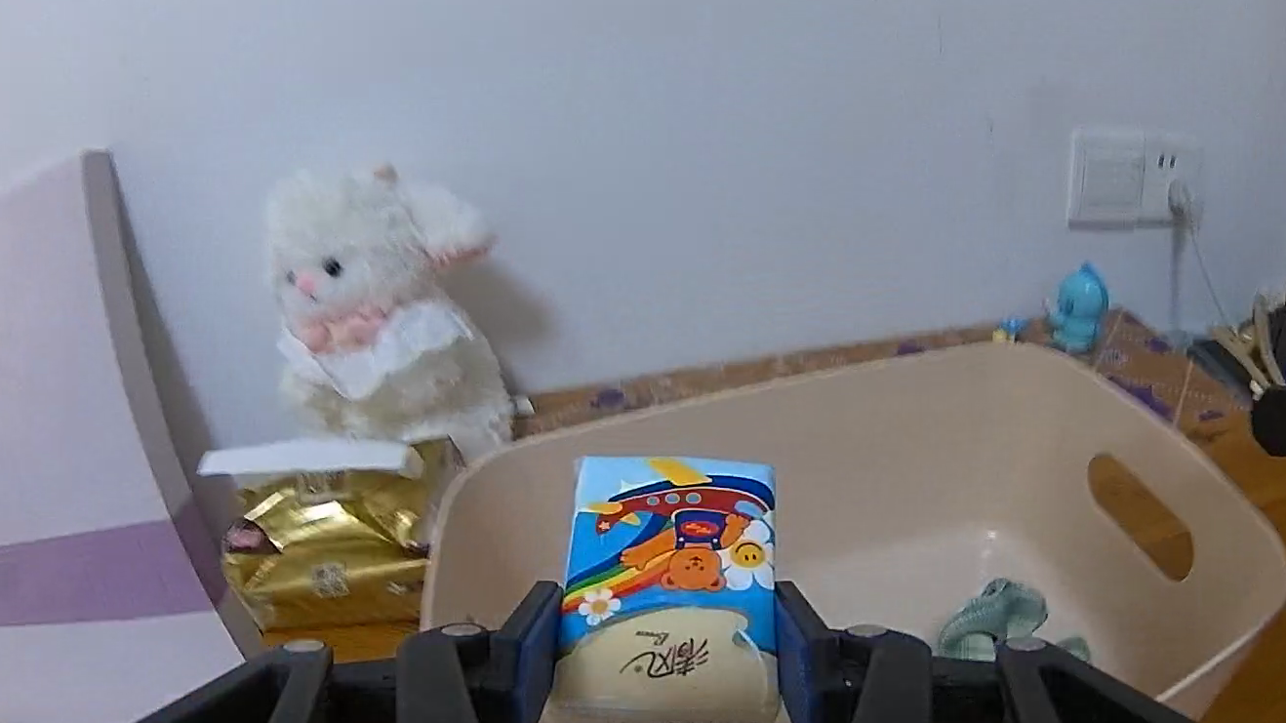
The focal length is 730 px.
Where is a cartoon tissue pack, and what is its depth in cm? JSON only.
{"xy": [667, 594], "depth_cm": 14.0}
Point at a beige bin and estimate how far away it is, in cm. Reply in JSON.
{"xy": [934, 475], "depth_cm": 36.5}
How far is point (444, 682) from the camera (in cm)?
8.6
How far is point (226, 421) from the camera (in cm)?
55.9
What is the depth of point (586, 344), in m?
0.576
